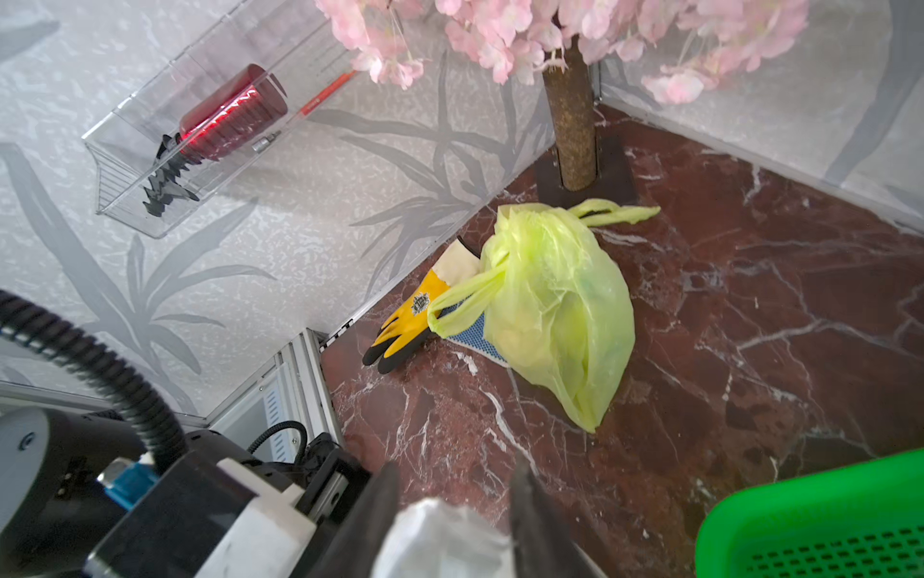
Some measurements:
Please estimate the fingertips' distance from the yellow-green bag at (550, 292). roughly 26.6 centimetres
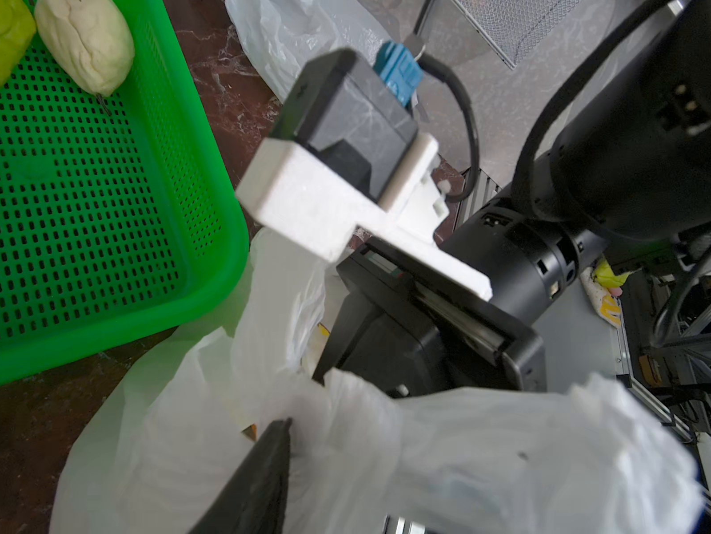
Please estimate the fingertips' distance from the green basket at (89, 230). roughly 31.9 centimetres
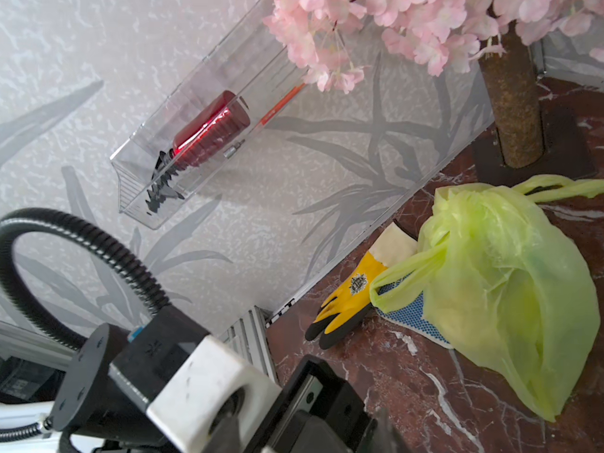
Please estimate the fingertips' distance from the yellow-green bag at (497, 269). roughly 30.8 centimetres
